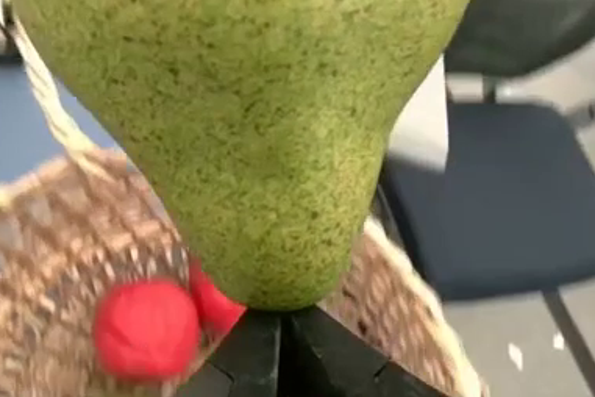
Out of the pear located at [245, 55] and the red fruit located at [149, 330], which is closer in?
The pear.

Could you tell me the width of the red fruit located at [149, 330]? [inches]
2.9 in.

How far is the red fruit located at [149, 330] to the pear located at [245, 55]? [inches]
11.7 in.

